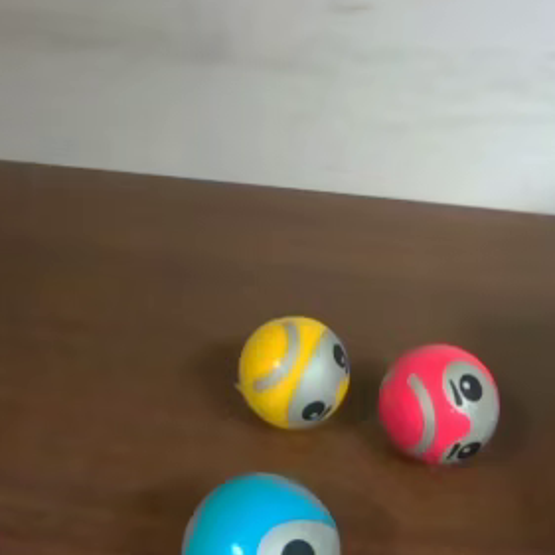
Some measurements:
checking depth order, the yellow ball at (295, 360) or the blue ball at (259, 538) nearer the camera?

the blue ball

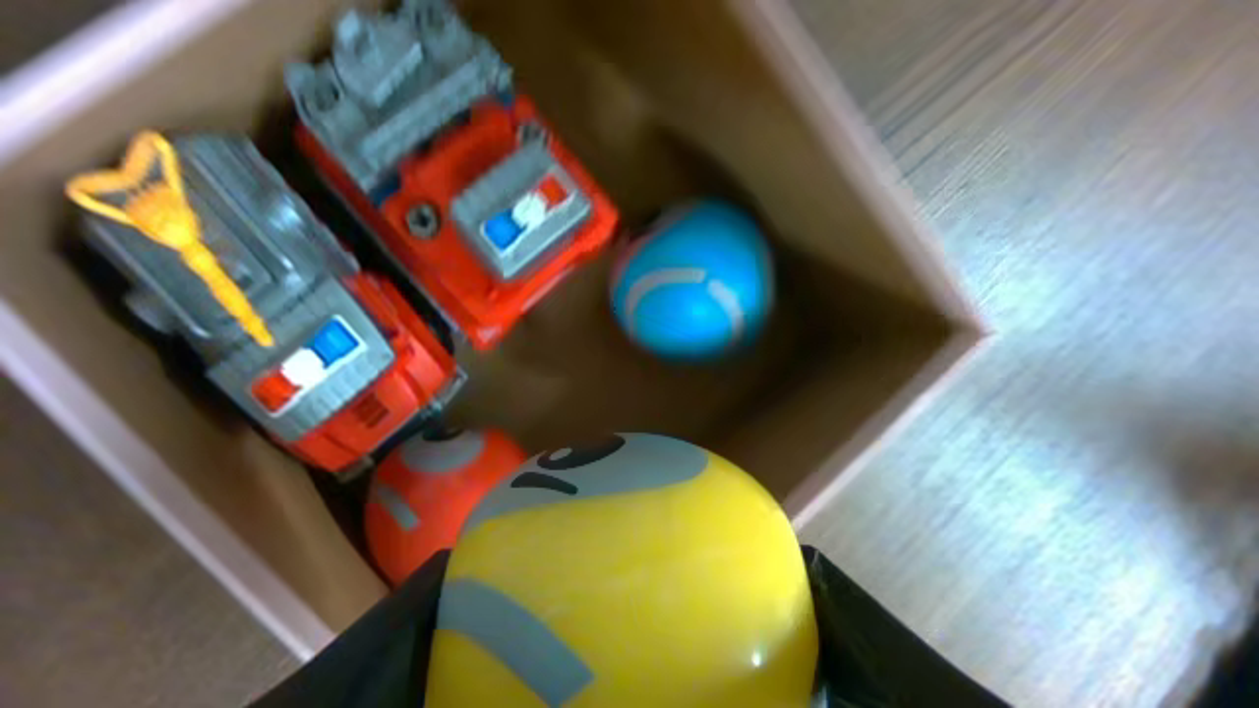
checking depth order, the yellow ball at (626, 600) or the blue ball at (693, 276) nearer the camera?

the yellow ball

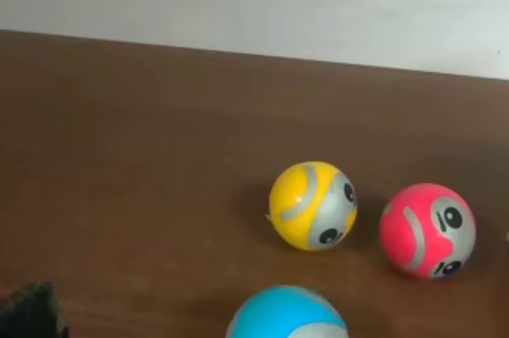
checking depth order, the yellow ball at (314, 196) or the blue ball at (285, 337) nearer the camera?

the blue ball

